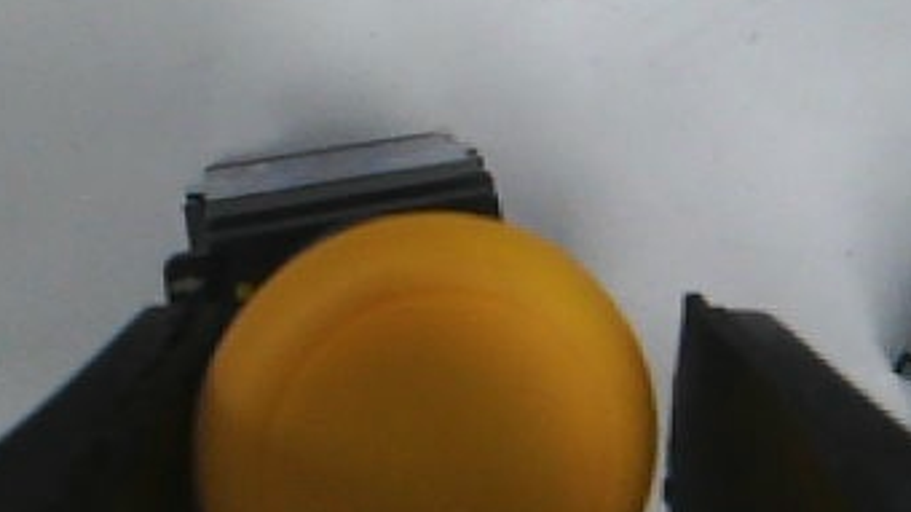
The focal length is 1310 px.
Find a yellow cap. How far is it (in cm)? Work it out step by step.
Location: (430, 427)
Edges: (196, 446), (655, 446)
Size in the image = 655 - 196 = 459 px
Real size: about 3.7 cm
Depth = focal length * real size / size in the image = 1310 * 3.7 / 459 = 10.6 cm
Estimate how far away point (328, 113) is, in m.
0.177
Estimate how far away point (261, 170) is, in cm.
16.6
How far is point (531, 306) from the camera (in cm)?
10.6
